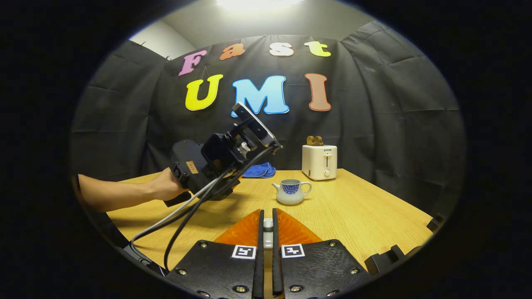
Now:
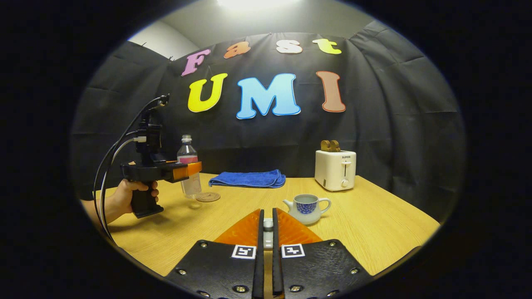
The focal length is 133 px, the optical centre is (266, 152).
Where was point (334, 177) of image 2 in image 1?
[317, 168]
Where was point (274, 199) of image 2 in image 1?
[265, 187]
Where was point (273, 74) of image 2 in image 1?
[265, 75]
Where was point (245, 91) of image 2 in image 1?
[239, 91]
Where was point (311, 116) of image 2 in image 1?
[298, 114]
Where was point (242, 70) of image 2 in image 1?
[237, 72]
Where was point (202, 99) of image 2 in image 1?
[199, 98]
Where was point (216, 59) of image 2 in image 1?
[212, 60]
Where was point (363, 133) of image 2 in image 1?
[347, 130]
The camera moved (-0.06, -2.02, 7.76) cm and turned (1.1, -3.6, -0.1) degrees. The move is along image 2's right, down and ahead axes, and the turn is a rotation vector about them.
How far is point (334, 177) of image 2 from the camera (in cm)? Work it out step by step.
In image 1: (317, 168)
Lens distortion: too large to triangulate
Estimated depth ≈ 43.3 cm
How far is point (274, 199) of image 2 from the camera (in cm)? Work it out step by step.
In image 1: (265, 187)
Lens distortion: too large to triangulate
Estimated depth ≈ 43.3 cm
